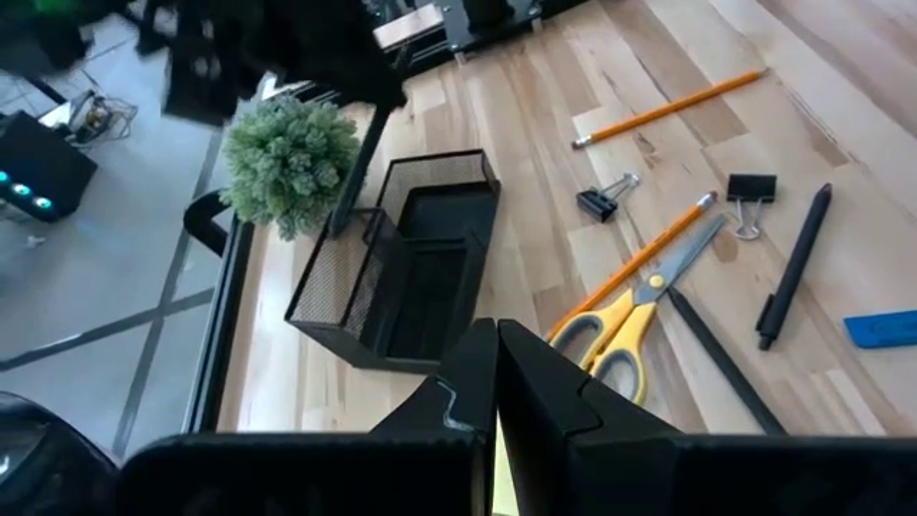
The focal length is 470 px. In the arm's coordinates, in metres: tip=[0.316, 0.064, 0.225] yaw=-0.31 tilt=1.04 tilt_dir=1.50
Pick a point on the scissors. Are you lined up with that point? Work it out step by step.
Scissors: at (616, 323)
Spot straight below the gripper: (624, 506)
Gap right in the picture ≈ 0.020 m
Gap up in the picture ≈ 0.120 m
Picture right, in the arm's axes = (cos(yaw), sin(yaw)) = (cos(-0.31), sin(-0.31)) = (0.952, -0.305)
Picture up, in the arm's axes = (-sin(yaw), cos(yaw)) = (0.305, 0.952)
Move = gap right × picture right + gap up × picture up = 0.020 × (0.952, -0.305) + 0.120 × (0.305, 0.952) = (0.056, 0.108) m
Goal = tip + move = (0.316, 0.064) + (0.056, 0.108) = (0.372, 0.172) m
Length of the move = √(0.056² + 0.108²) = 0.122 m
Lined up (within 0.02 m)? 0.122 ≥ 0.02, so no
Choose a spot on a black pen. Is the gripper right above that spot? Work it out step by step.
Black pen: at (778, 301)
Spot straight below the gripper: (624, 506)
Gap right in the picture ≈ 0.127 m
Gap up in the picture ≈ 0.116 m
Picture right, in the arm's axes = (cos(yaw), sin(yaw)) = (cos(-0.31), sin(-0.31)) = (0.952, -0.305)
Picture up, in the arm's axes = (-sin(yaw), cos(yaw)) = (0.305, 0.952)
Move = gap right × picture right + gap up × picture up = 0.127 × (0.952, -0.305) + 0.116 × (0.305, 0.952) = (0.156, 0.072) m
Goal = tip + move = (0.316, 0.064) + (0.156, 0.072) = (0.472, 0.136) m
Length of the move = √(0.156² + 0.072²) = 0.172 m
Lined up (within 0.02 m)? 0.172 ≥ 0.02, so no
